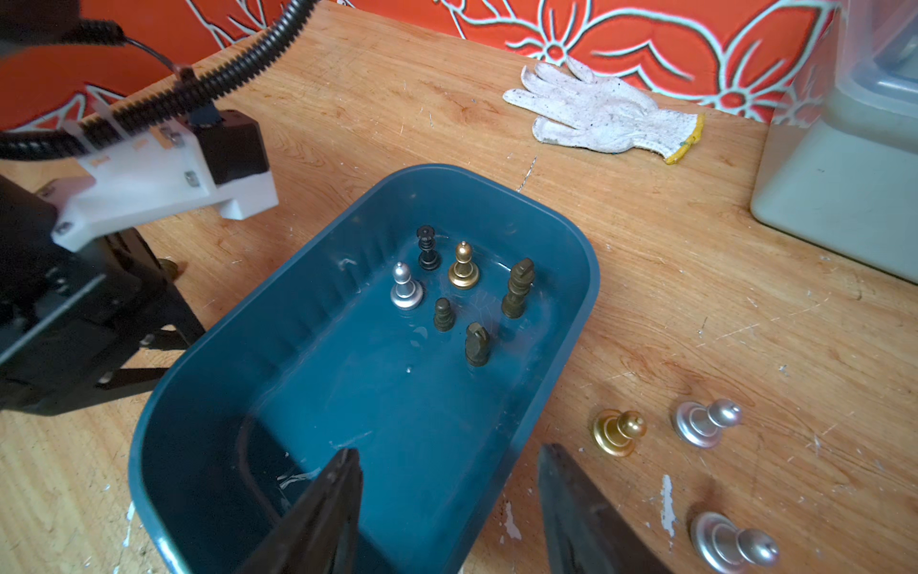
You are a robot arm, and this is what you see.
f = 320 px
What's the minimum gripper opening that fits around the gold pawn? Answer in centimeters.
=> About 3.2 cm
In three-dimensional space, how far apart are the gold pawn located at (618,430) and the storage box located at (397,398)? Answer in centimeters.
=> About 13.6 cm
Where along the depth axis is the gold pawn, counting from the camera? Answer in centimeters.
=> About 17.9 cm
